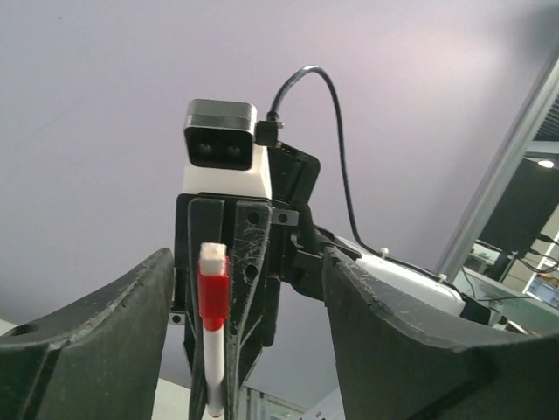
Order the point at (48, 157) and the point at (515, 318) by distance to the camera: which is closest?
the point at (48, 157)
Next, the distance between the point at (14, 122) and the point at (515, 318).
roughly 1139 mm
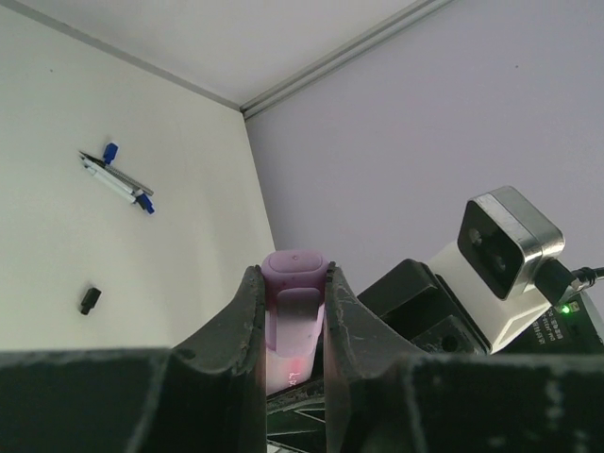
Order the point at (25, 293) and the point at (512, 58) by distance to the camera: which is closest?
the point at (25, 293)
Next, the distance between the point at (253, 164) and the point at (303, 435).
roughly 784 mm
